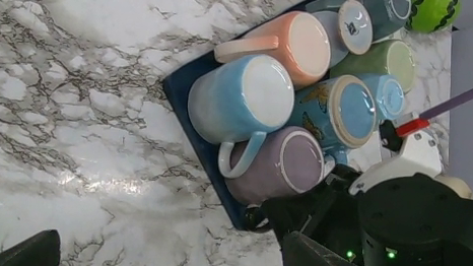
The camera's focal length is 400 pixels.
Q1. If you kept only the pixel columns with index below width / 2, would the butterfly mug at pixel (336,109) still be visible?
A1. no

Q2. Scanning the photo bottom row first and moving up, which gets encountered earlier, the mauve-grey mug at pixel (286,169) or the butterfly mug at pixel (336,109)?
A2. the mauve-grey mug

